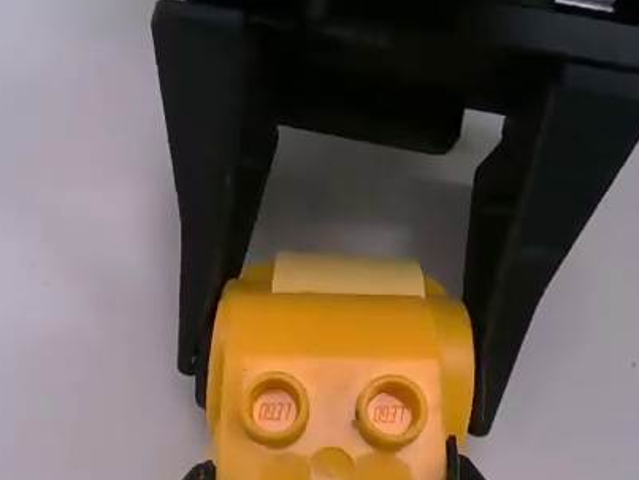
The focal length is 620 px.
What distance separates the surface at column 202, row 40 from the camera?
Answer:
Somewhere near 126 millimeters.
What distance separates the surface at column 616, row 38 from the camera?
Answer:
Somewhere near 125 millimeters.
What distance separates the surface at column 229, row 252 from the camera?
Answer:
Somewhere near 136 millimeters.
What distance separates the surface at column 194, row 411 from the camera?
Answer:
Somewhere near 150 millimeters.
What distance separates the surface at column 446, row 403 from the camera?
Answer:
Somewhere near 97 millimeters.
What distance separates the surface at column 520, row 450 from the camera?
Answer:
Somewhere near 151 millimeters.
